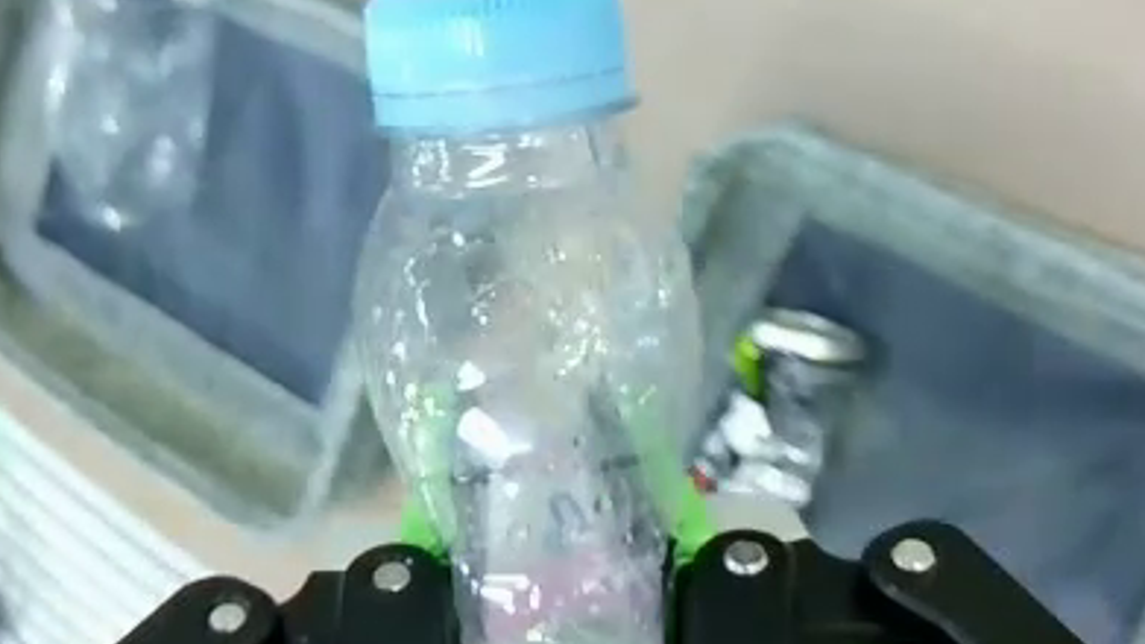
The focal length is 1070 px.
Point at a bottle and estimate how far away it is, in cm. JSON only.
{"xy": [522, 338], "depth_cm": 10.7}
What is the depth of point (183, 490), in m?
0.440
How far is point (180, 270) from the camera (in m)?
0.526
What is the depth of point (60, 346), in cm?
51.5
